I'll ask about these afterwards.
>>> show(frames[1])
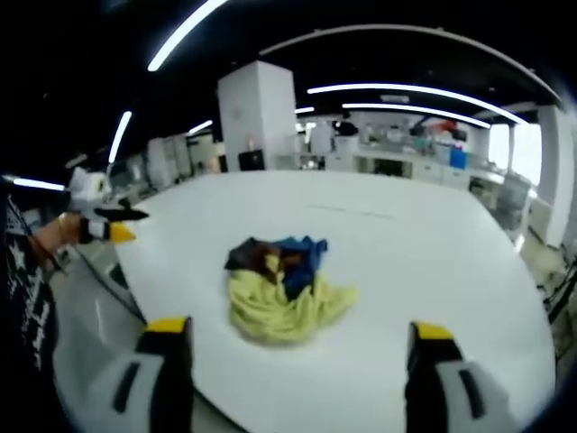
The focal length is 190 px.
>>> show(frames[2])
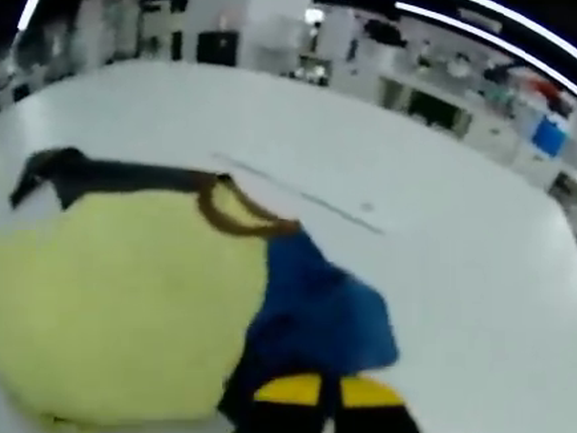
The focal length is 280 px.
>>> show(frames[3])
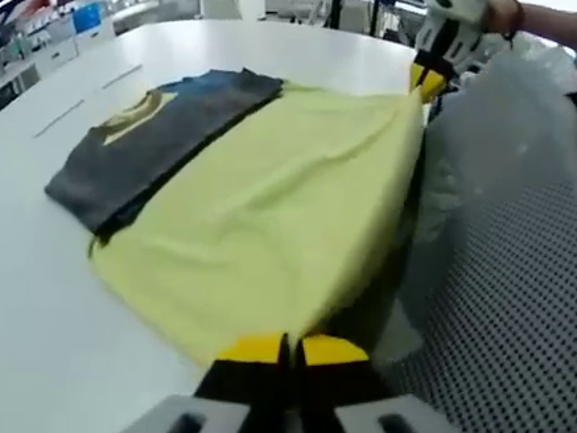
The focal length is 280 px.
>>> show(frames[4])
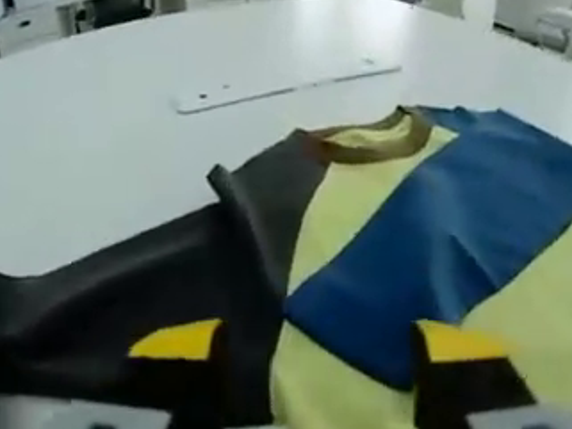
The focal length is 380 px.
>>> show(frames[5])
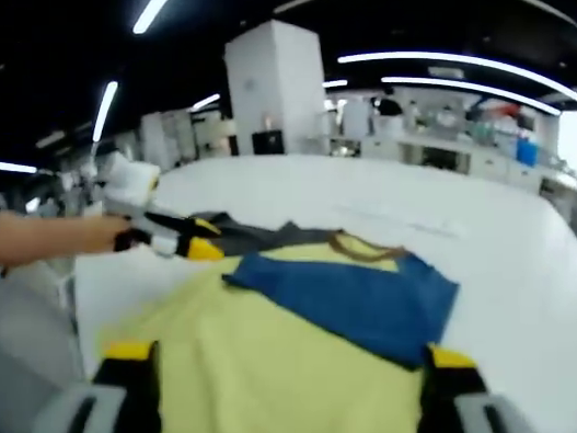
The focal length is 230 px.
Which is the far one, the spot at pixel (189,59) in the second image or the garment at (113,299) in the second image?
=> the spot at pixel (189,59) in the second image
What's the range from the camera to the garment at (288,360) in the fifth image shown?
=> about 7.5 inches
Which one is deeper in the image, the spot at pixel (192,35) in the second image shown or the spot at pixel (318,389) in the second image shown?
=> the spot at pixel (192,35) in the second image shown
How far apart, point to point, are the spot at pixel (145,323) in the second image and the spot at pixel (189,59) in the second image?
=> about 128.9 inches
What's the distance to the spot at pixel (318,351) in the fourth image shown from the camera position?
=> about 6.5 inches
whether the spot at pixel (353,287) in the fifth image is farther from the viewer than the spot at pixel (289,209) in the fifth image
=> no
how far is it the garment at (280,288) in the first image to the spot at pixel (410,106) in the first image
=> about 280.5 inches
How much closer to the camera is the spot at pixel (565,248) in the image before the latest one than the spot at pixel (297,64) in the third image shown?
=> 10.0 inches
